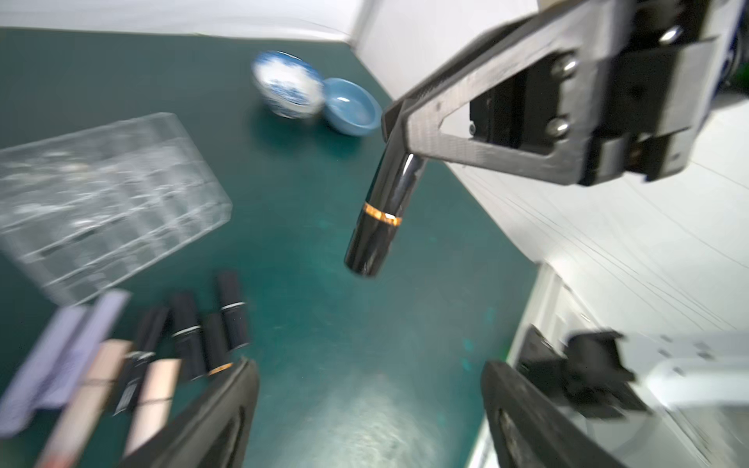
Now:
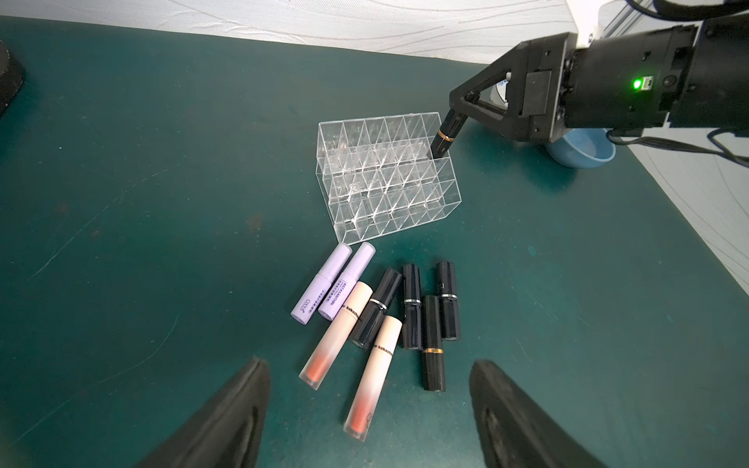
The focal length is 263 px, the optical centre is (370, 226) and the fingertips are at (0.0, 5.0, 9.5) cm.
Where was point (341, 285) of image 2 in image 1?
[72, 358]
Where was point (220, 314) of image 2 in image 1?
out of view
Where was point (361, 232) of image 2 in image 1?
[96, 280]
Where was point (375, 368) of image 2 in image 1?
[139, 430]
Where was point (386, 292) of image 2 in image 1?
[145, 337]
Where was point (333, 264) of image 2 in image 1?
[53, 339]
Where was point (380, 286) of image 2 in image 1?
[137, 334]
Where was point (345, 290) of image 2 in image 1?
[80, 362]
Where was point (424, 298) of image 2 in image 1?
[203, 320]
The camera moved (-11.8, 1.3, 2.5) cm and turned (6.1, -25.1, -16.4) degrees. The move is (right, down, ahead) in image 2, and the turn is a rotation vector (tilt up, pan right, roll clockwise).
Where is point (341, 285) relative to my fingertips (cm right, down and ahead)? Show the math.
In image 1: (72, 358)
Lens distortion: small
With the camera's turn undone = (72, 358) rotated by (-6.1, 25.1, 16.4) degrees = (230, 295)
Disparity in x = 230 - 341 = -111 px
Pixels from centre = 230 - 370 = -140 px
Depth = (focal length · move right - pixels from centre · move ahead) / disparity = (263 · (-11.8) - (-140) · 2.5) / (-111) = (-3103.4 - (-350)) / (-111) = -2753.4 / (-111) = 24.8 cm
Right of the camera ≈ -2.7 cm
Down from the camera ≈ 5.2 cm
From the fingertips = (right, down, depth) - fingertips = (-2.7, 5.2, 24.8) - (0.0, 5.0, 9.5) = (-2.7, 0.2, 15.3) cm
Between the fingers? no
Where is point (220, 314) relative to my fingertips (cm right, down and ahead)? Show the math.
In image 1: out of view, so can't triangulate
Depth ≈ 22.5 cm
Right of the camera ≈ -12.8 cm
Down from the camera ≈ 7.1 cm
From the fingertips = (right, down, depth) - fingertips = (-12.8, 7.1, 22.5) - (0.0, 5.0, 9.5) = (-12.8, 2.1, 13.0) cm
Between the fingers? no
